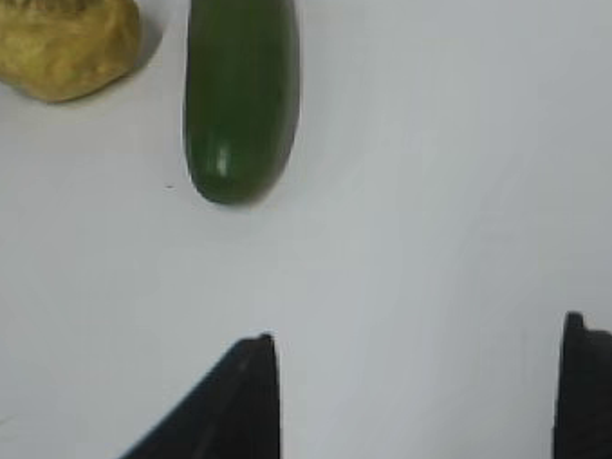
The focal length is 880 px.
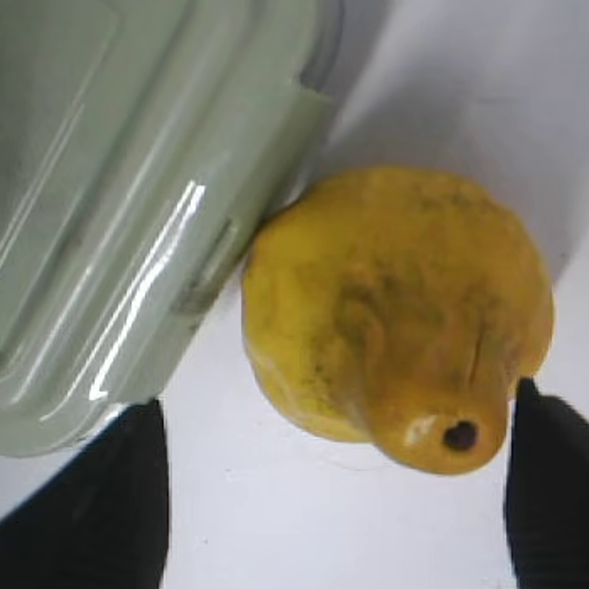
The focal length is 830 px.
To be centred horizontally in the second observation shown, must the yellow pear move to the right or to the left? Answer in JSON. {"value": "left"}
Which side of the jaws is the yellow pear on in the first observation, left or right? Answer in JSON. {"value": "left"}
